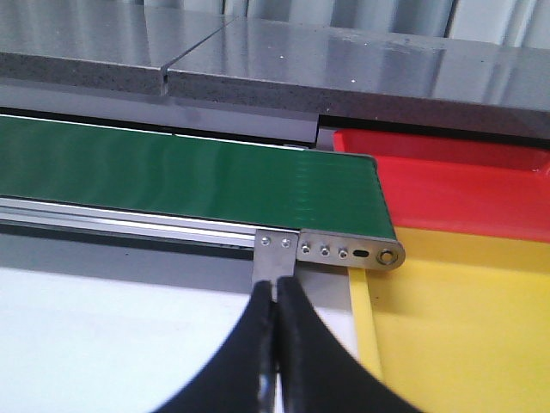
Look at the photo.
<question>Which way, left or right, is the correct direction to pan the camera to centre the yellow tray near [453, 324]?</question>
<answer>Right.</answer>
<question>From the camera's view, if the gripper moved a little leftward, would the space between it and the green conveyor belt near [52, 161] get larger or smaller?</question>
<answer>Smaller.</answer>
